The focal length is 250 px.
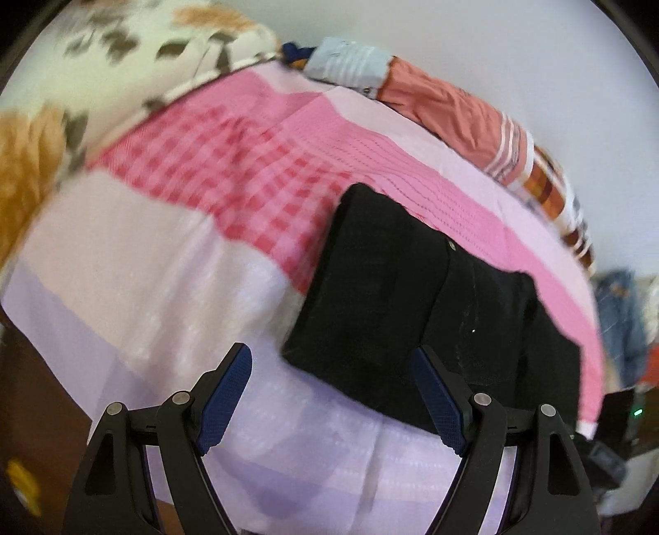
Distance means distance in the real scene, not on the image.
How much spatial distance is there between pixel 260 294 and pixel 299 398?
7.6 centimetres

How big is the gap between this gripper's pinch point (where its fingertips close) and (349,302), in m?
0.040

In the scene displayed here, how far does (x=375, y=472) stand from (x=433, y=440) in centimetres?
6.1

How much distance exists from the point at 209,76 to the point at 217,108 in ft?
0.337

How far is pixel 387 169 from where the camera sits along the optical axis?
0.307 metres

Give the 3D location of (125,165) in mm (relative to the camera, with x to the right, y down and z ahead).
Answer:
(-209, -114, 177)

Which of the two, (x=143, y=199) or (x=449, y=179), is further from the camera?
(x=449, y=179)

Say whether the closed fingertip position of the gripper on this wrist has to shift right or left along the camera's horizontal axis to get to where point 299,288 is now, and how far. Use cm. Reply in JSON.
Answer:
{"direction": "left", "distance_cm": 2.3}

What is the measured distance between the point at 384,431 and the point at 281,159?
273 mm

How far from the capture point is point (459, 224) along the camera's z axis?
31.2 cm

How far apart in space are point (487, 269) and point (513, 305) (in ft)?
0.228

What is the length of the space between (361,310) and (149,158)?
251 millimetres

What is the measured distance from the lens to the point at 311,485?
131mm

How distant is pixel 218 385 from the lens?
77 millimetres

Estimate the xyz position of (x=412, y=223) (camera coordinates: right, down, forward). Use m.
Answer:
(0.069, -0.044, 0.201)

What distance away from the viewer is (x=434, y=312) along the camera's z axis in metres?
0.192

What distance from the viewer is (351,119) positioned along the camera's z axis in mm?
343

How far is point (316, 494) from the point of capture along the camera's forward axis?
128 mm

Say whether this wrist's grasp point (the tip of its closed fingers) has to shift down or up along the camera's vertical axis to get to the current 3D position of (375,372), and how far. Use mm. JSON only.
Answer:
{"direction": "down", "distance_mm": 30}

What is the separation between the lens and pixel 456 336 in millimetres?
197

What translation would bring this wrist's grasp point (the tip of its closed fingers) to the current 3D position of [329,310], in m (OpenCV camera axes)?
(0.000, -0.014, 0.026)

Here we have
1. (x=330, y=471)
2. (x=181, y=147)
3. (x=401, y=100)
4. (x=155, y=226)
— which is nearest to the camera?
(x=330, y=471)

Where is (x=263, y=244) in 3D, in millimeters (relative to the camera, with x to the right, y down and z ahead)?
(-47, -23, 174)

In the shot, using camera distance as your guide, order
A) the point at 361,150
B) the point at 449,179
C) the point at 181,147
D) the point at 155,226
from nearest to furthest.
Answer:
the point at 155,226 < the point at 181,147 < the point at 361,150 < the point at 449,179

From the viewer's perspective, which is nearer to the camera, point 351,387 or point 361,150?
point 351,387

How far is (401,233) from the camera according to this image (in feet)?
0.633

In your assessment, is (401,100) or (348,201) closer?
(348,201)
